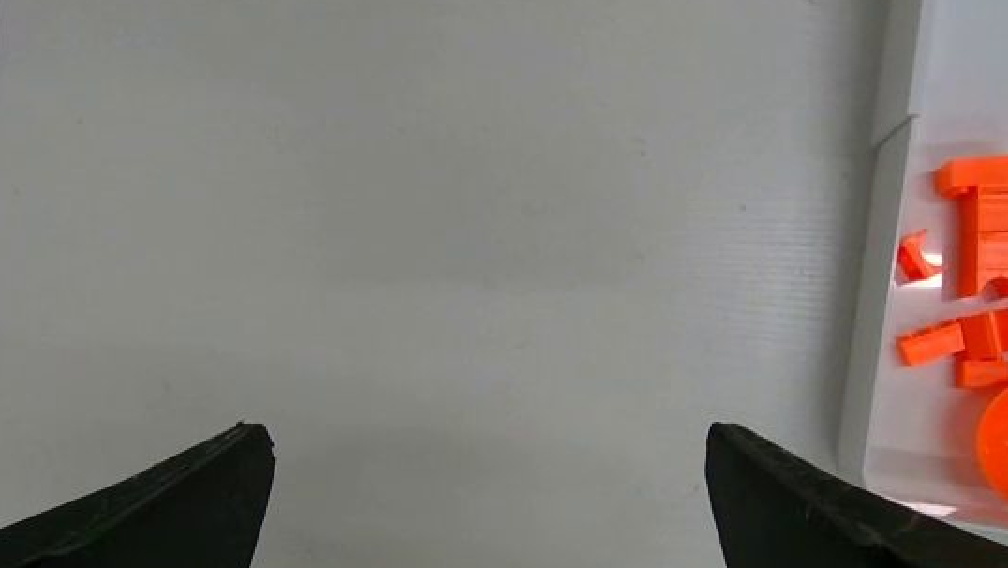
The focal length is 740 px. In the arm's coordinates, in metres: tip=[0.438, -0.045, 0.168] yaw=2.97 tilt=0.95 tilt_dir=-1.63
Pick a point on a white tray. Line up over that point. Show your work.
White tray: pixel (995, 44)
Going straight down, the gripper lands at: (557, 417)
Offset right in the image: about 0.162 m
Offset up in the image: about 0.135 m
Image right, in the arm's axes = (cos(yaw), sin(yaw)) = (cos(2.97), sin(2.97)) = (-0.985, 0.171)
Image up, in the arm's axes = (-sin(yaw), cos(yaw)) = (-0.171, -0.985)
Move = offset right * image right + offset up * image up = 0.162 * (-0.985, 0.171) + 0.135 * (-0.171, -0.985) = (-0.183, -0.105) m
Goal = tip + move = (0.438, -0.045) + (-0.183, -0.105) = (0.255, -0.150) m
Distance to move = sqrt((-0.183)^2 + (-0.105)^2) = 0.211 m
Lined up before the move (within 0.02 m)? 0.211 >= 0.02, so no
